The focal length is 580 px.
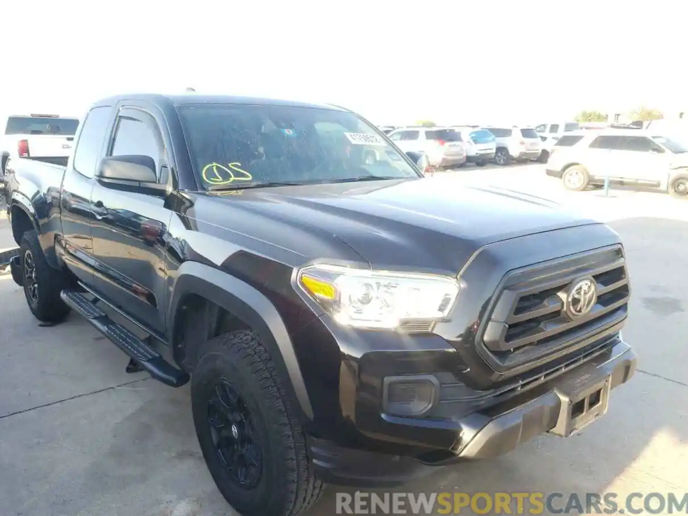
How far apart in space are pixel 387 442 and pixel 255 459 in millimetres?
730

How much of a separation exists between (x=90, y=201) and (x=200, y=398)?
1.84 m

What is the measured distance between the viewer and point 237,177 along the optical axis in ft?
10.2

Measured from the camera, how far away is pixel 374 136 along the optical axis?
407 centimetres

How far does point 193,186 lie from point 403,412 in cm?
163

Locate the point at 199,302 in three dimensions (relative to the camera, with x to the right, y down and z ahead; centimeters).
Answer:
(-71, 22, 286)

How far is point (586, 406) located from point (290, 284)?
1328 millimetres

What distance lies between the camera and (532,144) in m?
23.2

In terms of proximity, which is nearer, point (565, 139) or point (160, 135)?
point (160, 135)

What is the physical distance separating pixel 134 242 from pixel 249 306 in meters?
1.30

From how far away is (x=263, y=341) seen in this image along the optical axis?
7.59 feet

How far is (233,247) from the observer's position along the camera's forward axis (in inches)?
99.0

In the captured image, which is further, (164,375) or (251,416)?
(164,375)

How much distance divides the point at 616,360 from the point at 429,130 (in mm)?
18751

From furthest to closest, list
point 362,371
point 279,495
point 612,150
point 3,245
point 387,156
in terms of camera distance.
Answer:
point 612,150 > point 3,245 > point 387,156 > point 279,495 > point 362,371

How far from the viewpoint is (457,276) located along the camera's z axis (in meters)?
2.08

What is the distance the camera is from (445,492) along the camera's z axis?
2.94 metres

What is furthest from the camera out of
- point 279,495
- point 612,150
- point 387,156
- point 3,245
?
point 612,150

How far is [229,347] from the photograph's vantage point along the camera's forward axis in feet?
8.26

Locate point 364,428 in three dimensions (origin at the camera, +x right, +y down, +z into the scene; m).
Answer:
(0.07, 0.61, 2.06)

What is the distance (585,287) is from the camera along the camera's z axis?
239cm

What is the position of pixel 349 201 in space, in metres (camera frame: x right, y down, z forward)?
(0.03, -0.26, 2.72)

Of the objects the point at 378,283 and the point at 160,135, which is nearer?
the point at 378,283
